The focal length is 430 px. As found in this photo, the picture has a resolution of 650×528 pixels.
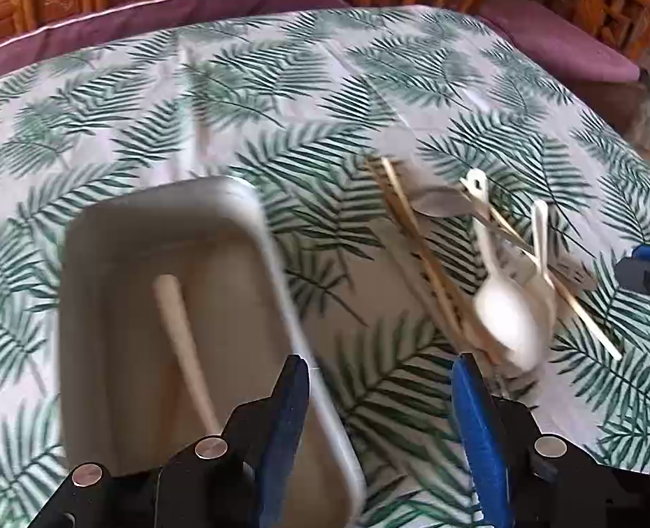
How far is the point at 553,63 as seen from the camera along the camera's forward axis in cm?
83.1

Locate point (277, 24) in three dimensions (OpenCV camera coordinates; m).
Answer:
(-0.076, -0.336, 0.539)

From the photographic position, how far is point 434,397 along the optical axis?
0.231m

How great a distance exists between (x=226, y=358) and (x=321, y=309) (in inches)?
2.59

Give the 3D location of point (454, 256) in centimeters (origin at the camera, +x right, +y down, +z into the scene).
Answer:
(9.2, -0.5, 29.7)

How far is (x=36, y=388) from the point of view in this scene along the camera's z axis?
0.215 meters

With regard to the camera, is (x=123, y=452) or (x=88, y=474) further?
(x=123, y=452)

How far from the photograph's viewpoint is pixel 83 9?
0.907 meters

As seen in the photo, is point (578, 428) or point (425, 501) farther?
point (578, 428)

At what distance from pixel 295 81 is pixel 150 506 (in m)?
0.438

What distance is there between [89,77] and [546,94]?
587mm

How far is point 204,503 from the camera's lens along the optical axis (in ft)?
0.215

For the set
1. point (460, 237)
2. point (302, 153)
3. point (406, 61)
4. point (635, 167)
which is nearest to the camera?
point (460, 237)

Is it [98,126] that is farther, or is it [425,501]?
[98,126]

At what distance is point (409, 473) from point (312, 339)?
0.095m

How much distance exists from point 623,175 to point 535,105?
5.57 inches

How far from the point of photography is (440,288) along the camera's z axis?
0.896 feet

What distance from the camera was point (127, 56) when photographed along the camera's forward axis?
0.471m

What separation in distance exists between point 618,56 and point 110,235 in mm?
1316

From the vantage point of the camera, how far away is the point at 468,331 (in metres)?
0.255

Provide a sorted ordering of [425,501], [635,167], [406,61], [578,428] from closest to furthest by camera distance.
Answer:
[425,501], [578,428], [635,167], [406,61]

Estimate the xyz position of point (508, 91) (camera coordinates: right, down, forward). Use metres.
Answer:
(0.224, -0.218, 0.471)

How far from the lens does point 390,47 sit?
0.511 m
